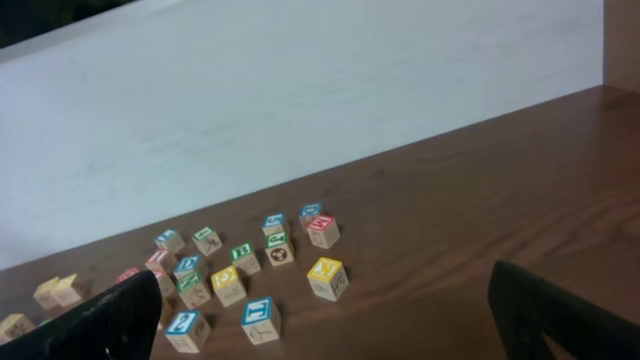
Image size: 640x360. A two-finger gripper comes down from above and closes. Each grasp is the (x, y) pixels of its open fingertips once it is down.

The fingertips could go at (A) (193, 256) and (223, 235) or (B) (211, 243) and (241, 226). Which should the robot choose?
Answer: A

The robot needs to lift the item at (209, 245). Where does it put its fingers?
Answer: [[193, 254], [225, 236]]

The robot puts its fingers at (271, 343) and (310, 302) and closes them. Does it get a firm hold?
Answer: No

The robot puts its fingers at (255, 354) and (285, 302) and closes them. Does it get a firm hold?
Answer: Yes

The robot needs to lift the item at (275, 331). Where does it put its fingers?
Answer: [[244, 348], [282, 305]]

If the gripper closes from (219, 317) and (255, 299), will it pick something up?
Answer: No

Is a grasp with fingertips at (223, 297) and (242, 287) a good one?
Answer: No

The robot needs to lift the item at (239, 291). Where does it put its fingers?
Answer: [[215, 301], [249, 283]]

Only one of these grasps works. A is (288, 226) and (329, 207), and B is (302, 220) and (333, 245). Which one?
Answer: B

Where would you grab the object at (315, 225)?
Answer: [[301, 246], [346, 223]]

